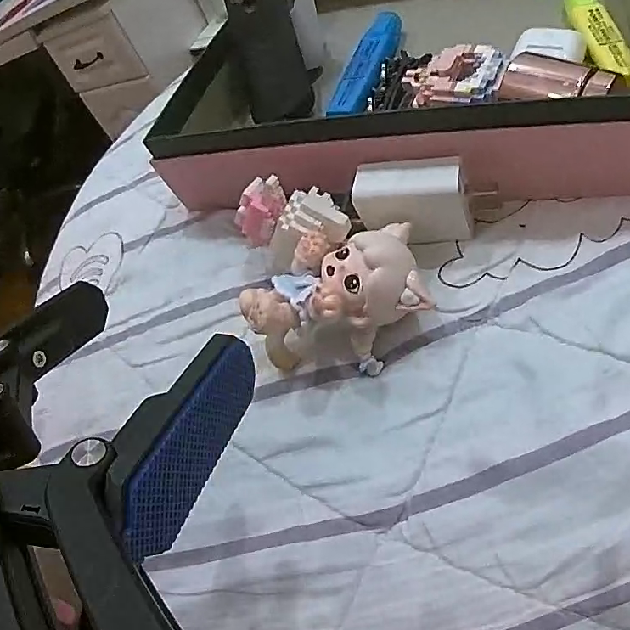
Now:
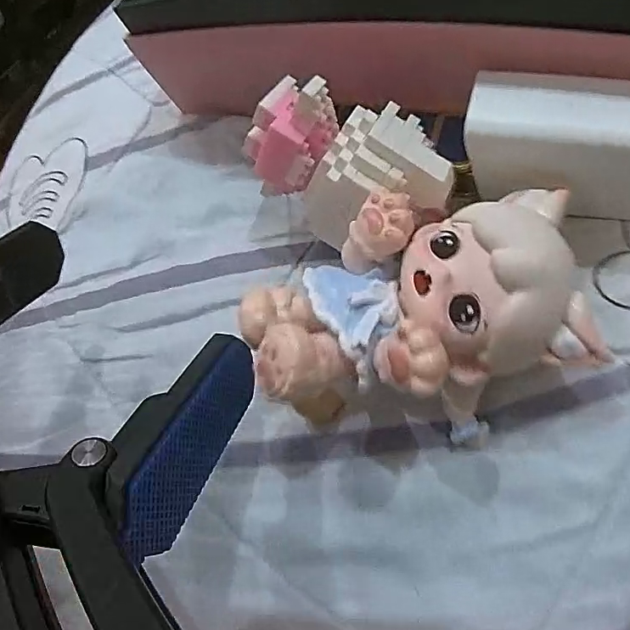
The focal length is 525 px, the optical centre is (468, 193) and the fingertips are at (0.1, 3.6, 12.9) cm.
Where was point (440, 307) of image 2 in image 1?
[340, 282]
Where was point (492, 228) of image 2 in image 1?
[363, 241]
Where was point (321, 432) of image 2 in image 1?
[287, 376]
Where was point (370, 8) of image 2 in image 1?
[298, 136]
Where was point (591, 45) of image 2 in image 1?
[414, 142]
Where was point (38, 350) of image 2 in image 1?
[99, 366]
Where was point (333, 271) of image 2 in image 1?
[287, 277]
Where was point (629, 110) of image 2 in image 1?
[437, 173]
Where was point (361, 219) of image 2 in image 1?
[299, 246]
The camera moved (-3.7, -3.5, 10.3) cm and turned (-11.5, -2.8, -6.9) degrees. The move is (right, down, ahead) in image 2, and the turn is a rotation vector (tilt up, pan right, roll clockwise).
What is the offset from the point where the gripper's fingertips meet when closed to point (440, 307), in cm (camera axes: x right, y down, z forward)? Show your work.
Match in image 1: (340, 282)
Lens distortion: small
Corrected for the turn = (340, 282) rotated by (11.5, 2.8, 6.9) degrees = (365, 162)
Shift in y = 162 - 307 = -145 px
Pixels from centre = 162 - 193 = -31 px
Depth = (focal length * move down - pixels from centre * move ahead) / shift = (525 * (-3.5) - (-31) * 10.3) / (-145) = (-1837.5 - (-319.3)) / (-145) = -1518.2 / (-145) = 10.5 cm
Right of the camera = (x - centre x) * depth / focal length = (440 - 468) * 10.5 / 525 = -0.6 cm
Down from the camera = (y - centre y) * depth / focal length = (307 - 193) * 10.5 / 525 = 2.3 cm
Offset = (right, down, depth) - fingertips = (-0.6, 2.3, 10.5) - (0.1, 3.6, 12.9) = (-0.7, -1.3, -2.4) cm
If I closed now, would that point be between the fingertips? no
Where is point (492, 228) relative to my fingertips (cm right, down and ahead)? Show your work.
Match in image 1: (363, 241)
Lens distortion: small
Corrected for the turn = (363, 241) rotated by (11.5, 2.8, 6.9) degrees = (390, 124)
Shift in y = 124 - 228 = -104 px
Pixels from centre = 124 - 193 = -69 px
Depth = (focal length * move down - pixels from centre * move ahead) / shift = (525 * (-3.5) - (-69) * 10.3) / (-104) = (-1837.5 - (-710.7)) / (-104) = -1126.8 / (-104) = 10.8 cm
Right of the camera = (x - centre x) * depth / focal length = (492 - 468) * 10.8 / 525 = 0.5 cm
Down from the camera = (y - centre y) * depth / focal length = (228 - 193) * 10.8 / 525 = 0.7 cm
Offset = (right, down, depth) - fingertips = (0.5, 0.7, 10.8) - (0.1, 3.6, 12.9) = (0.4, -2.9, -2.1) cm
If I closed now, would that point be between the fingertips? no
